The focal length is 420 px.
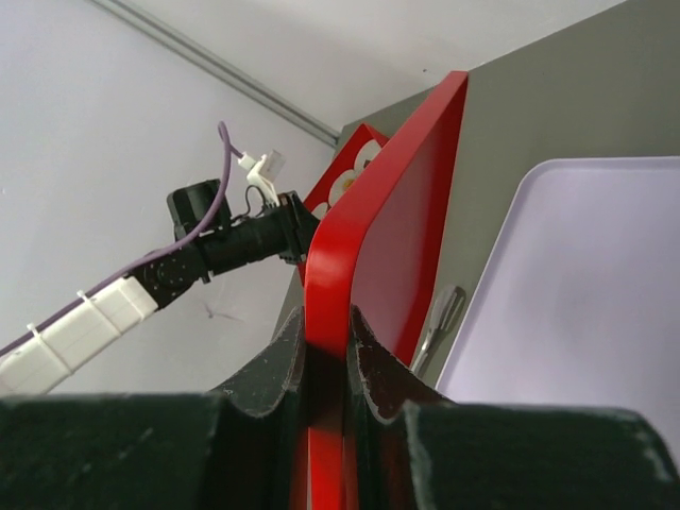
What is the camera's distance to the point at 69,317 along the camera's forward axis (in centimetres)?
44.6

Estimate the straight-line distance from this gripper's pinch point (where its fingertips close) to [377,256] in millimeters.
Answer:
28

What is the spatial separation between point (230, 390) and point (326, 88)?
82.5 cm

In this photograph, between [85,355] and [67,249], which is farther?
[67,249]

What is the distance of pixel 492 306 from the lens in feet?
1.487

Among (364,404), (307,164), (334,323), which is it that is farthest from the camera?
(307,164)

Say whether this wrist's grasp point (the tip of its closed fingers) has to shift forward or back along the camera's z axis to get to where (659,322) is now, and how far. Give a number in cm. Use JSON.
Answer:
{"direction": "forward", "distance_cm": 17.6}

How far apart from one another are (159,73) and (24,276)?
17.13 inches

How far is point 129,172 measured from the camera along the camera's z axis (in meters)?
0.763

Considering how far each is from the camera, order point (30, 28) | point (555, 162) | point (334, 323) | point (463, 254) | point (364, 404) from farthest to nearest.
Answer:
point (30, 28) → point (463, 254) → point (555, 162) → point (334, 323) → point (364, 404)

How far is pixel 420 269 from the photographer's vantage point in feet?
0.883

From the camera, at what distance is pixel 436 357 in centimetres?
49.2

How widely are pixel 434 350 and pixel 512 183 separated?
0.220 m

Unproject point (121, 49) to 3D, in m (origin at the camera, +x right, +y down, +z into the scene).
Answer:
(-0.398, -0.382, 0.751)

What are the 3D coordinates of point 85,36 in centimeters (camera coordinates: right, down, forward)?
(-44.6, -38.9, 72.1)

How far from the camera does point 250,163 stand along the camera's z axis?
56.7 centimetres

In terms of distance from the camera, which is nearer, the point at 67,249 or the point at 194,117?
the point at 67,249

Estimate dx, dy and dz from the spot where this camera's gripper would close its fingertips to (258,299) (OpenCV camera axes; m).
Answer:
(-0.172, 0.068, 0.754)

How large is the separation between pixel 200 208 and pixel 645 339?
1.557 ft

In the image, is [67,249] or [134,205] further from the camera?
[134,205]

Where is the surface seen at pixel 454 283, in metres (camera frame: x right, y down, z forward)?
(0.140, 0.030, 0.511)

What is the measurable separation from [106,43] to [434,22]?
57.5 centimetres

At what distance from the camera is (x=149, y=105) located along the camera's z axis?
778 mm

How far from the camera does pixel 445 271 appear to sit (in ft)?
1.736

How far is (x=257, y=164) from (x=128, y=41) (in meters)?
0.442

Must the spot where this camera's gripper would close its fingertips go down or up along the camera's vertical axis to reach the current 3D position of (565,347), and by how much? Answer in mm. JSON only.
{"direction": "down", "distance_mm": 61}

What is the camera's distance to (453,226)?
548 mm
